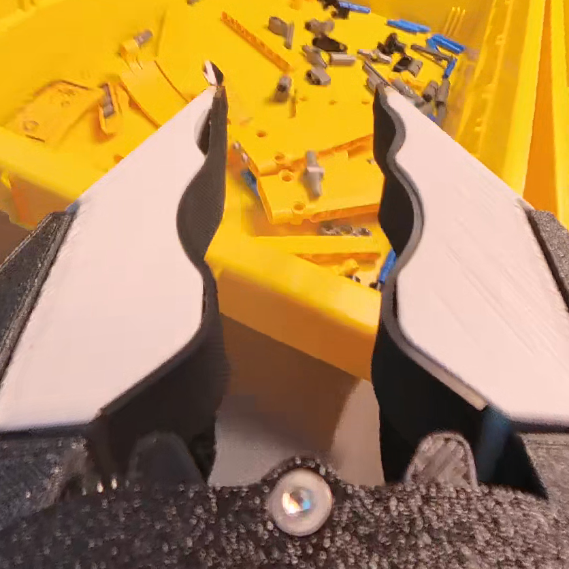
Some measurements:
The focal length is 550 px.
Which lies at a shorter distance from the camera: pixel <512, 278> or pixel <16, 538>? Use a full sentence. In this photo, of pixel <512, 278> and pixel <16, 538>, the one closer to the camera is pixel <16, 538>.
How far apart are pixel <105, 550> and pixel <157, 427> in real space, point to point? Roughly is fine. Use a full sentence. The 3D distance between pixel <105, 550> and pixel <157, 427> comes to 2 cm.
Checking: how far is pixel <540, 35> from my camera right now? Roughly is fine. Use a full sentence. Pixel <540, 35> is at a depth of 19 cm.
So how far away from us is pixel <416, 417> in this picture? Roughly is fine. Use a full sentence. Seen from the camera, pixel <416, 417> lies at a depth of 8 cm.
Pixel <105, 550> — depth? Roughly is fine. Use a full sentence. In this image, the depth of pixel <105, 550> is roughly 6 cm.
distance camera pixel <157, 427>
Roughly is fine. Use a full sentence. The distance between the lens and pixel <157, 427> is 7 cm.
